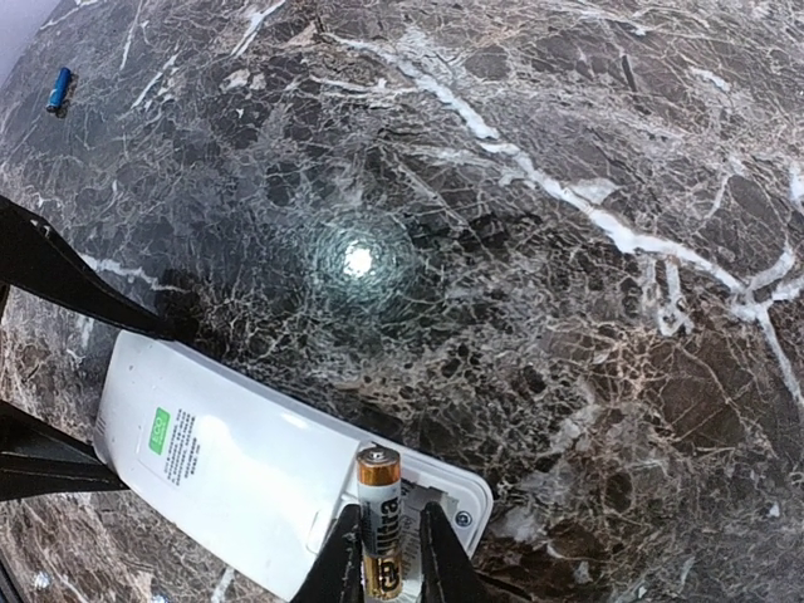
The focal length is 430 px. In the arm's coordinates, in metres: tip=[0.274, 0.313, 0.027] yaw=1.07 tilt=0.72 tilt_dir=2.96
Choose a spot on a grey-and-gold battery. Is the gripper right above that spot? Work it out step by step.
Grey-and-gold battery: pixel (378, 464)
Where the gripper would land: (391, 521)
Error right in the picture: about -0.001 m
Error up in the picture: about 0.016 m
Picture right, in the arm's axes = (cos(yaw), sin(yaw)) = (cos(1.07), sin(1.07)) = (0.480, 0.877)
Picture up, in the arm's axes = (-sin(yaw), cos(yaw)) = (-0.877, 0.480)
Move = error right * picture right + error up * picture up = -0.001 * (0.480, 0.877) + 0.016 * (-0.877, 0.480) = (-0.015, 0.007) m
Goal = tip + move = (0.274, 0.313) + (-0.015, 0.007) = (0.259, 0.320) m
Length of the move = sqrt((-0.015)^2 + 0.007^2) = 0.017 m
Lined up (within 0.02 m)? 0.017 < 0.02, so yes
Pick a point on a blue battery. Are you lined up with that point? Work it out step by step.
Blue battery: pixel (63, 82)
Where the gripper would land: (391, 521)
Error right in the picture: about -0.265 m
Error up in the picture: about 0.251 m
Picture right, in the arm's axes = (cos(yaw), sin(yaw)) = (cos(1.07), sin(1.07)) = (0.480, 0.877)
Picture up, in the arm's axes = (-sin(yaw), cos(yaw)) = (-0.877, 0.480)
Move = error right * picture right + error up * picture up = -0.265 * (0.480, 0.877) + 0.251 * (-0.877, 0.480) = (-0.347, -0.112) m
Goal = tip + move = (0.274, 0.313) + (-0.347, -0.112) = (-0.073, 0.201) m
Length of the move = sqrt((-0.347)^2 + (-0.112)^2) = 0.365 m
Lined up (within 0.02 m)? 0.365 >= 0.02, so no
